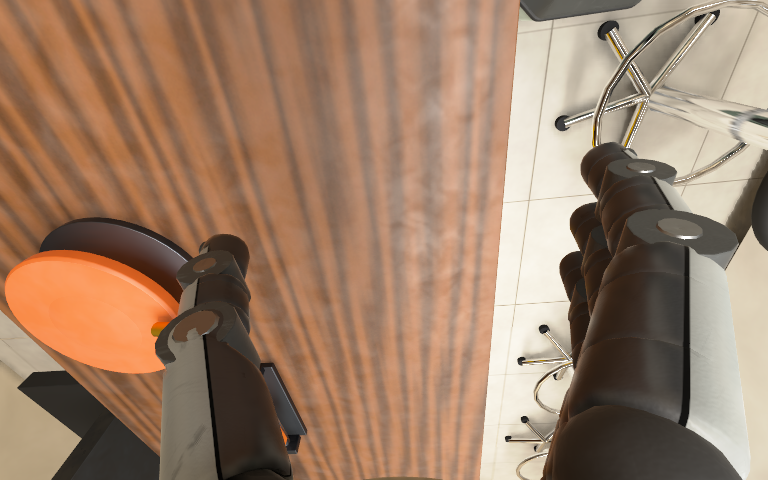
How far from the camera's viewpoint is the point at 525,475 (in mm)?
2546

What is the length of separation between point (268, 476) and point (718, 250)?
0.092m

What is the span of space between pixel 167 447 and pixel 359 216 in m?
0.386

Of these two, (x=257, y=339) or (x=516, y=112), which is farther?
(x=516, y=112)

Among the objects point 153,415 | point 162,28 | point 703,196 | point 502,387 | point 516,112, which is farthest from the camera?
point 502,387

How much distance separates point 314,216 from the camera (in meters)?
0.446

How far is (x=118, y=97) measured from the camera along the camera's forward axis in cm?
36.7

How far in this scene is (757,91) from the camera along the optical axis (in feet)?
3.306

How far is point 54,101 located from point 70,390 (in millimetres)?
1185

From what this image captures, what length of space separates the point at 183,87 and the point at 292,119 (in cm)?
12.1

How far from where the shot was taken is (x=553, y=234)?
131.6 centimetres

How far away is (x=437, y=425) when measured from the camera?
742mm

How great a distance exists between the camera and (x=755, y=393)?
1.168 m

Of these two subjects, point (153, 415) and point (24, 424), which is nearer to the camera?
point (153, 415)

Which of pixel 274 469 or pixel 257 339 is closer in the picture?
pixel 274 469

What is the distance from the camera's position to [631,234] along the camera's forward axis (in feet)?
0.219

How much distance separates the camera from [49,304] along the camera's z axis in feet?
1.430

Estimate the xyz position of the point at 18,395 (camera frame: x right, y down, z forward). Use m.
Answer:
(-2.208, 0.939, 1.966)

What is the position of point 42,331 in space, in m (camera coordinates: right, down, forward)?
(-0.494, 0.132, 0.471)

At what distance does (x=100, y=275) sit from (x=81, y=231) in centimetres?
9.7

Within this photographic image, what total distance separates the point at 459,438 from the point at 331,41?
2.747 ft

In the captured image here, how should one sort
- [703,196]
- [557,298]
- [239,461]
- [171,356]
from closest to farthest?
[239,461] → [171,356] → [703,196] → [557,298]

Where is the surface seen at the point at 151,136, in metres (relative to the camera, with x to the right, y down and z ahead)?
(-0.279, -0.124, 0.391)
